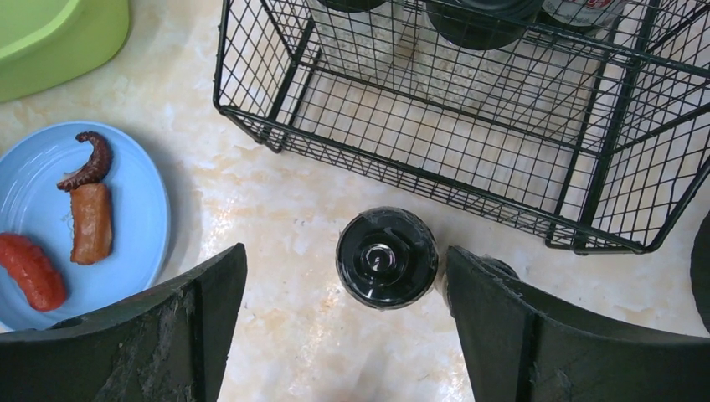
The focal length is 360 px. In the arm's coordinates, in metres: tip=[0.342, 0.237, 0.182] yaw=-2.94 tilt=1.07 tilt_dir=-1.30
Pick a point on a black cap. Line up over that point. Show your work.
Black cap: pixel (388, 257)
Going straight down, the gripper lands at: (352, 256)
Error right in the picture ≈ 0.017 m
Error up in the picture ≈ 0.000 m
Picture right, in the arm's axes = (cos(yaw), sin(yaw)) = (cos(-2.94), sin(-2.94)) = (-0.980, -0.200)
Picture up, in the arm's axes = (-sin(yaw), cos(yaw)) = (0.200, -0.980)
Move = error right × picture right + error up × picture up = 0.017 × (-0.980, -0.200) + 0.000 × (0.200, -0.980) = (-0.017, -0.003) m
Goal = tip + move = (0.342, 0.237) + (-0.017, -0.003) = (0.325, 0.234) m
Distance to move = √((-0.017)² + (-0.003)²) = 0.017 m
Already lined up (within 0.02 m)? 0.017 < 0.02, so yes
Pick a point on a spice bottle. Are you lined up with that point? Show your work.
Spice bottle: pixel (358, 24)
Going straight down, the gripper lands at: (352, 256)
Error right in the picture ≈ 0.001 m
Error up in the picture ≈ 0.143 m
Picture right, in the arm's axes = (cos(yaw), sin(yaw)) = (cos(-2.94), sin(-2.94)) = (-0.980, -0.200)
Picture up, in the arm's axes = (-sin(yaw), cos(yaw)) = (0.200, -0.980)
Move = error right × picture right + error up × picture up = 0.001 × (-0.980, -0.200) + 0.143 × (0.200, -0.980) = (0.028, -0.140) m
Goal = tip + move = (0.342, 0.237) + (0.028, -0.140) = (0.370, 0.097) m
Distance to move = √(0.028² + (-0.140)²) = 0.143 m
Lined up (within 0.02 m)? 0.143 ≥ 0.02, so no
